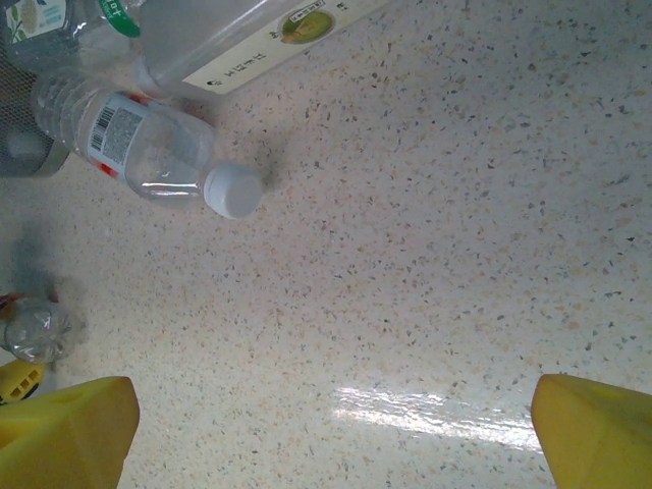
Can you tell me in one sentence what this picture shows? Seen from just above, a pale speckled surface has several clear plastic bottles lying toward the left and top, with two yellow gripper fingers poking in at the bottom corners.
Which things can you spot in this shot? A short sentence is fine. I can see several clear plastic bottles, part of a dark mesh container, a small yellow object at the left edge, two yellow gripper fingers and a speckled surface.
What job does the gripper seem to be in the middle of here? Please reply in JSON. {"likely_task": "picking up or sorting plastic bottles", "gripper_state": "open, with nothing between its fingers", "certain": false}
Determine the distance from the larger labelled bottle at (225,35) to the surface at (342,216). Around 113 millimetres, point to point.
